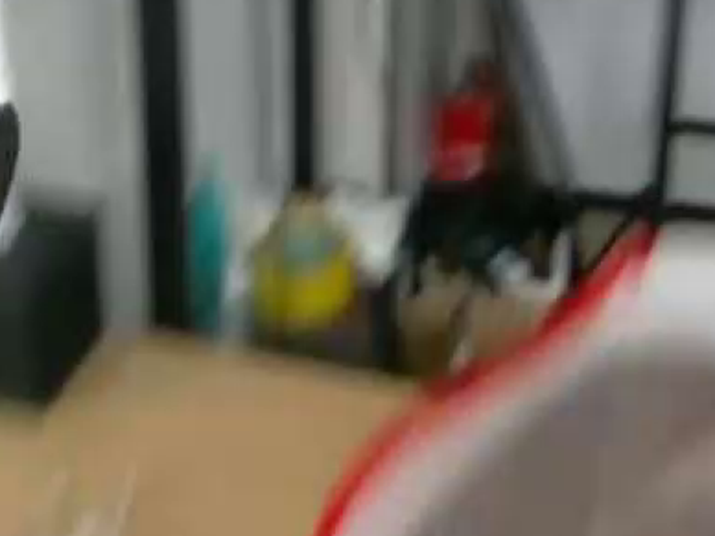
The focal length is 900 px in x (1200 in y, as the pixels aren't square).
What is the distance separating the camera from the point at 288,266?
109.0cm

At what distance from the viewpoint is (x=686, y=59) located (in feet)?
9.349

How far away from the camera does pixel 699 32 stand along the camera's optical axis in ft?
9.225

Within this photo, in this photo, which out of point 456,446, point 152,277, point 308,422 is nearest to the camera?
point 456,446

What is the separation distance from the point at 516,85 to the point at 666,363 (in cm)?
264.7

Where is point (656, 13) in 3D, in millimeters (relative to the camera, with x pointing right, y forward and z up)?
(942, 2810, 604)

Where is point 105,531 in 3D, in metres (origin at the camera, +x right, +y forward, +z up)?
(-0.173, 0.629, -0.135)

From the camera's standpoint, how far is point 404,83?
2.081m

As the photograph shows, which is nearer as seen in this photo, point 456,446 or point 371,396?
point 456,446

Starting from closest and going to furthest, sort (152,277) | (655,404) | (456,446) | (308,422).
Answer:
(456,446), (655,404), (308,422), (152,277)

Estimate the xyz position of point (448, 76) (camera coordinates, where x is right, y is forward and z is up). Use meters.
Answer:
(0.299, 2.912, 0.473)

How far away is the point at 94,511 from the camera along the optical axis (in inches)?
25.76

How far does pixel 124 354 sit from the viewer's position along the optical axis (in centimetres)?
80.2

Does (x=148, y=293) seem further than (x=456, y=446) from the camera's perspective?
Yes

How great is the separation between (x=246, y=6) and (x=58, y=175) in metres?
0.480

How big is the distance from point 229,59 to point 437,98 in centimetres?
152.2

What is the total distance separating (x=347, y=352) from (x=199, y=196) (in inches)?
8.93

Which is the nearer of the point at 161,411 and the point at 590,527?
the point at 590,527

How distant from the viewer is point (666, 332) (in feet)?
1.028

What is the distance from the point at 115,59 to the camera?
0.967 metres

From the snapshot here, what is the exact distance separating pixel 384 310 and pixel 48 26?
0.498m

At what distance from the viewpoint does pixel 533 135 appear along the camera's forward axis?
2.949 metres

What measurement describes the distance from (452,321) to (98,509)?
134.5cm
